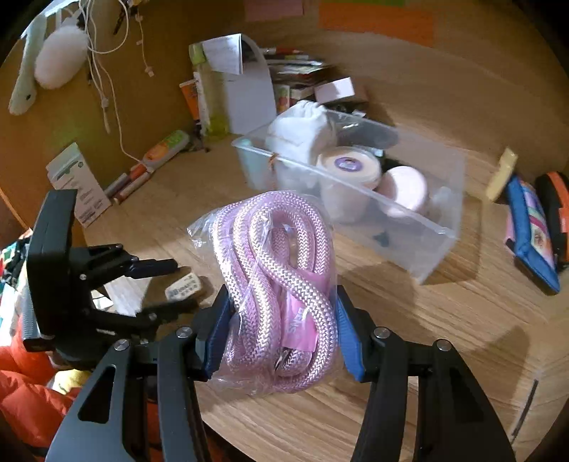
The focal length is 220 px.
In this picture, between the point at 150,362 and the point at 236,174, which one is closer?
the point at 150,362

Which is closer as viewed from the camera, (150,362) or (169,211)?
(150,362)

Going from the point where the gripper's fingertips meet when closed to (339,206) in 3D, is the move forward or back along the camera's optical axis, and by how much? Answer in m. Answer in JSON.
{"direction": "forward", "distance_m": 0.079}

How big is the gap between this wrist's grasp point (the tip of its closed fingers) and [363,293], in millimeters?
101

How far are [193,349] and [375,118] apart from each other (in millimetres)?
445

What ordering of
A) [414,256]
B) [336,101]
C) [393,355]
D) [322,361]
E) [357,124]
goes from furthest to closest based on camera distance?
[336,101]
[357,124]
[414,256]
[322,361]
[393,355]

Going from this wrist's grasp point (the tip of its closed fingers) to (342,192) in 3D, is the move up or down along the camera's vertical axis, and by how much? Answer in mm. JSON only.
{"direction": "up", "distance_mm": 76}

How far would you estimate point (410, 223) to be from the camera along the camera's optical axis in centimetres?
15.4

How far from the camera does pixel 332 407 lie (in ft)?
0.428

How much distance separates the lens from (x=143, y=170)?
1.183 feet

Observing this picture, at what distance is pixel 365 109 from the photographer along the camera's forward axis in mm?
350

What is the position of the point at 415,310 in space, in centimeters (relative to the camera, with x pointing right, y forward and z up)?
(12.8, 17.3, -7.1)

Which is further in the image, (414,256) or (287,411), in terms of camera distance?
(414,256)

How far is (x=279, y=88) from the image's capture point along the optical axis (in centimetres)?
31.4

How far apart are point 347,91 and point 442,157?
0.587 ft

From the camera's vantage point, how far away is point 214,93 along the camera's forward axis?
0.353m

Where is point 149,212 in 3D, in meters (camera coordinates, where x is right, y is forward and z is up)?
(-0.205, 0.299, 0.037)

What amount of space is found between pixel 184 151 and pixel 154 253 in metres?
0.260

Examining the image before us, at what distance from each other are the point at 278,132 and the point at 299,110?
0.118 ft

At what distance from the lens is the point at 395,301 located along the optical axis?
0.182m

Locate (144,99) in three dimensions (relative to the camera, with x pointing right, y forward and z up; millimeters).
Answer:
(-275, 315, 276)

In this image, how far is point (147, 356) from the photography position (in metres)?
0.064

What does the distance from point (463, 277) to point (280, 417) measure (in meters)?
0.235

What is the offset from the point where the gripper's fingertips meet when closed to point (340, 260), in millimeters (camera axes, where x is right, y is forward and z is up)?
(59, 89, 12)

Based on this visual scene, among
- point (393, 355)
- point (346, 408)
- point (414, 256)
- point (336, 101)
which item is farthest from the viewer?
point (336, 101)

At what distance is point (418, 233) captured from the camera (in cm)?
15.5

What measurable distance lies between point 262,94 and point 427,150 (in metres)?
0.278
